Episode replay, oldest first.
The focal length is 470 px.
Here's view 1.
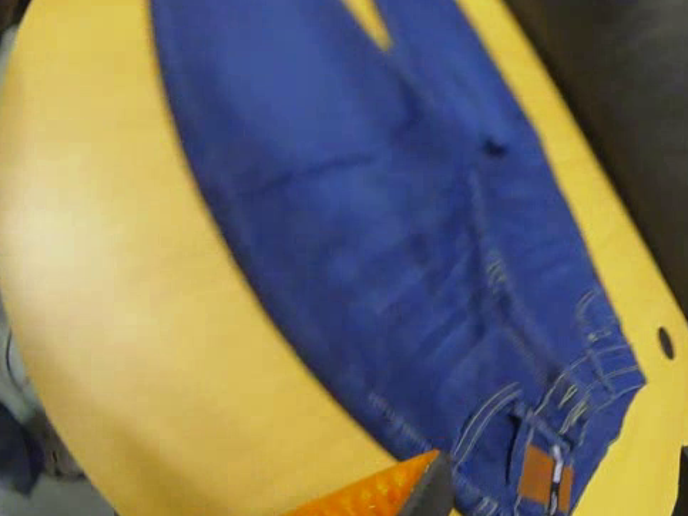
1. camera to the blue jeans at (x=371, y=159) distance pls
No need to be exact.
32 cm.
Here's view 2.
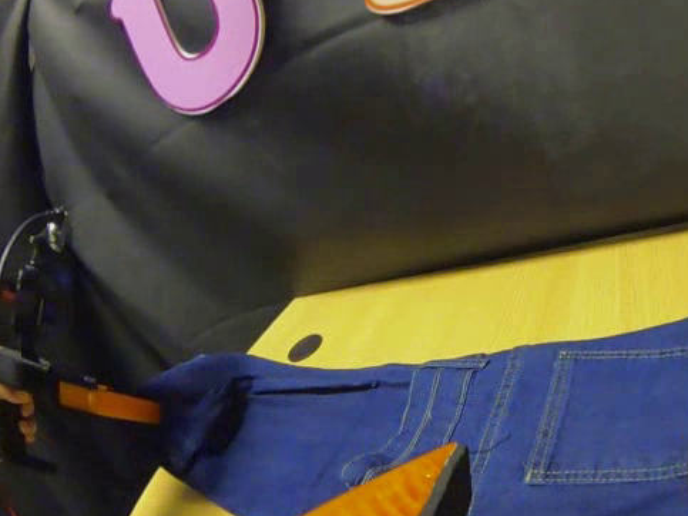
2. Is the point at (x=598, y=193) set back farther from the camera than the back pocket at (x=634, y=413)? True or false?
True.
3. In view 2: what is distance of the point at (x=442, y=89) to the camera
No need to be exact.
42 cm.
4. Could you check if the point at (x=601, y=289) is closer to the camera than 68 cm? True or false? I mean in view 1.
True.
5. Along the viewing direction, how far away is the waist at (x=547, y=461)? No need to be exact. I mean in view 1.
29 cm.
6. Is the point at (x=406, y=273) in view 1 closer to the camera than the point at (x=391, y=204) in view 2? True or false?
True.
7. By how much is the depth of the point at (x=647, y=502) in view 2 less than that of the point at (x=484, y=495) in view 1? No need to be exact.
8 cm.
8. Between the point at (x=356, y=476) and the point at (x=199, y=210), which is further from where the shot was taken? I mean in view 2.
The point at (x=199, y=210).
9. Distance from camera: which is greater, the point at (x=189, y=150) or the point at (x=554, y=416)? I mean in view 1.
The point at (x=554, y=416).
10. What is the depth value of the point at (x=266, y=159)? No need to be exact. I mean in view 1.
27 cm.
